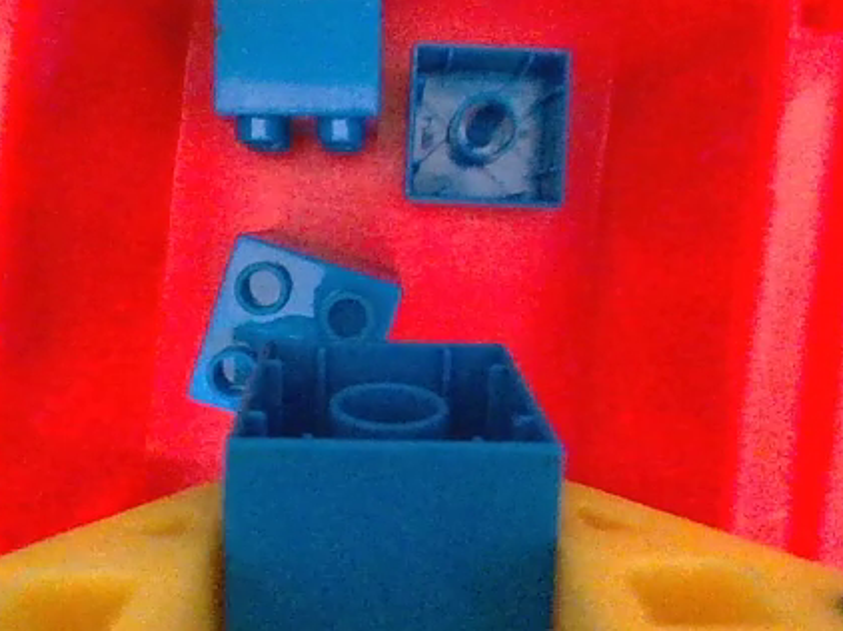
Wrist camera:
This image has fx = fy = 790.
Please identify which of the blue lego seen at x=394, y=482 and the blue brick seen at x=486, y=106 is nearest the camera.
The blue lego, I think.
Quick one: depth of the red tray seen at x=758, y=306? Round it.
Estimated at 10cm.
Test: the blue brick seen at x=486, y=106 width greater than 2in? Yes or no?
No.
